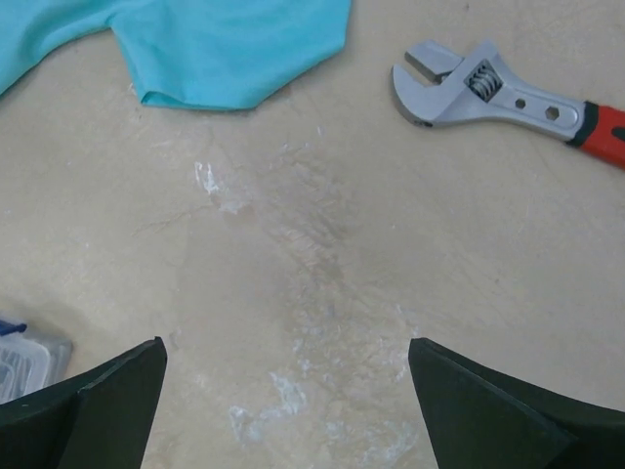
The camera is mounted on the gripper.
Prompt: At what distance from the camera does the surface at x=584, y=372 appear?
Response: 0.285 metres

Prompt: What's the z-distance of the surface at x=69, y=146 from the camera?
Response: 0.294 metres

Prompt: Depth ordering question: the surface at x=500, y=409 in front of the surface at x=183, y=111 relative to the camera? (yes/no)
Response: Yes

